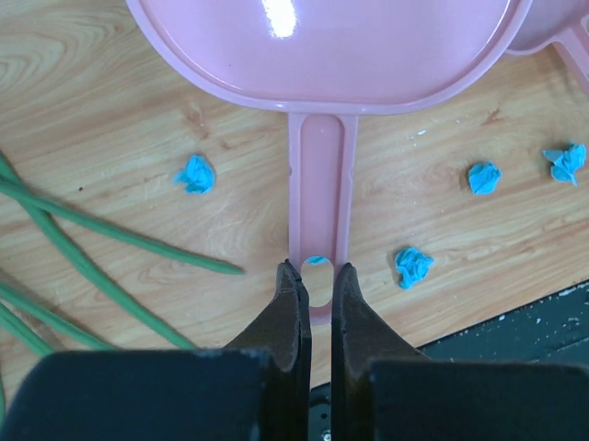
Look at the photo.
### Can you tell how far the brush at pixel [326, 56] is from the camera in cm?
approx. 11.1 centimeters

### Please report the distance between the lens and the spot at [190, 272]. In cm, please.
approx. 38.1 centimeters

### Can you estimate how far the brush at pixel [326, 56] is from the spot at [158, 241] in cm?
approx. 30.2 centimeters

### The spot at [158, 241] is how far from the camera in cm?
approx. 37.4 centimeters

